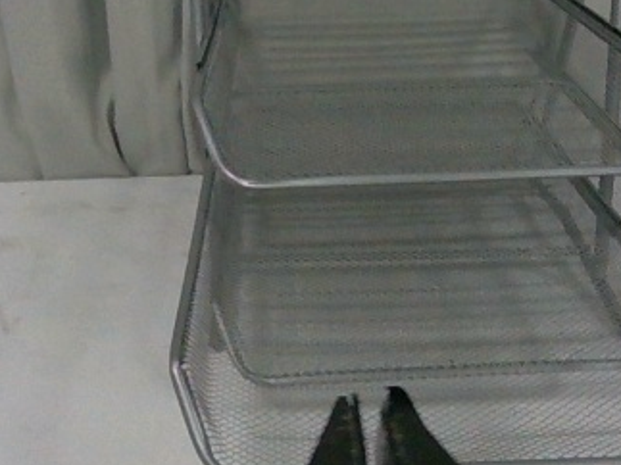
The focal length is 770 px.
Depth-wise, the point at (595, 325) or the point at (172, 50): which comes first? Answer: The point at (595, 325), I think.
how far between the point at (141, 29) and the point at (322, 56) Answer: About 15.7 cm apart.
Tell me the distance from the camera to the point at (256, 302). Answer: 55.9 cm from the camera.
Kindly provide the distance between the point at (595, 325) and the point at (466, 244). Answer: Around 12.3 cm.
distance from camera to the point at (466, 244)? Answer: 61.5 cm from the camera.
